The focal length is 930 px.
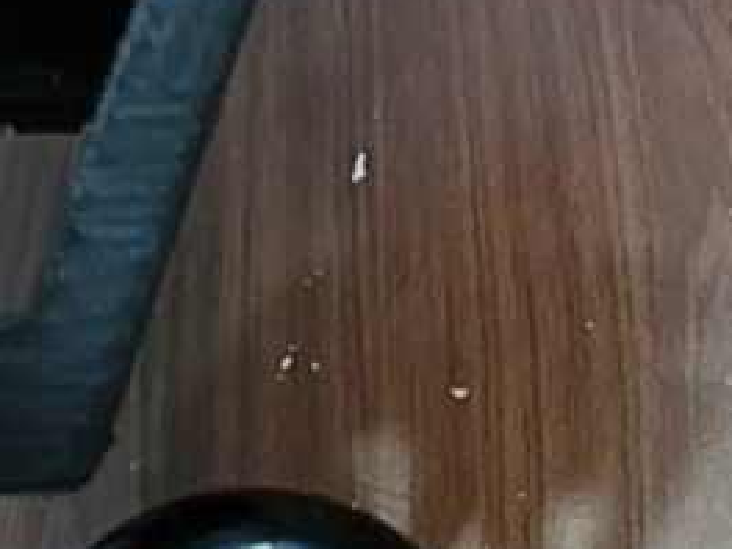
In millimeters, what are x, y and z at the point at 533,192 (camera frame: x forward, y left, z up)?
(251, -46, 22)

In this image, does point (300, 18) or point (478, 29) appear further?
point (300, 18)

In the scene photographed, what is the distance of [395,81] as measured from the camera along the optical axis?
0.282m

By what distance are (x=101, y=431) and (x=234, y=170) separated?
221 mm

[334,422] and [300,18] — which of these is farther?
[300,18]

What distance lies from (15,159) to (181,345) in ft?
0.377

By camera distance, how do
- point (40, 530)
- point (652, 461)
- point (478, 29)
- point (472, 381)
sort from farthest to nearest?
point (478, 29), point (40, 530), point (472, 381), point (652, 461)

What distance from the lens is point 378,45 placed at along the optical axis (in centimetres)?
29.0

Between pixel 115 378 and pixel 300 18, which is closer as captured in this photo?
pixel 115 378

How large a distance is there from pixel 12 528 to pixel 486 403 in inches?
5.74

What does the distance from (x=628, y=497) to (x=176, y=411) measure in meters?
0.126

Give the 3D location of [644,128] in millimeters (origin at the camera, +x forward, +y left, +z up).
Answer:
(246, -77, 38)

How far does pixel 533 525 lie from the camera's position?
21.5 cm

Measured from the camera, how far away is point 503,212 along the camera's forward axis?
25.2 cm

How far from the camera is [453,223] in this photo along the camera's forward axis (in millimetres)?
256

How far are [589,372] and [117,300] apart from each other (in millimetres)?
170

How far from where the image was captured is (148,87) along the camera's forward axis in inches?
2.91

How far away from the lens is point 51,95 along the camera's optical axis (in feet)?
0.435

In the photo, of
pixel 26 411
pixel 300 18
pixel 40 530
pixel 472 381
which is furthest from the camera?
pixel 300 18

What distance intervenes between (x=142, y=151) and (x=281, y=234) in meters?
0.199

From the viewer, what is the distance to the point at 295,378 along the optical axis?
0.252 meters

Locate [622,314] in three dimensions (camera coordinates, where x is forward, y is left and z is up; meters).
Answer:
(0.229, -0.064, -0.011)

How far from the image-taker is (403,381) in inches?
9.50
